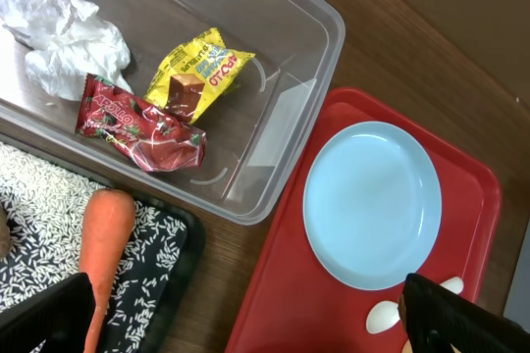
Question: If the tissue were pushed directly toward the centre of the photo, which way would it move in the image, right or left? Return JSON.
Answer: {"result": "right"}

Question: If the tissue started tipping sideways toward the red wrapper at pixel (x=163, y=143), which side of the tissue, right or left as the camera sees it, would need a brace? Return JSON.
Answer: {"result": "right"}

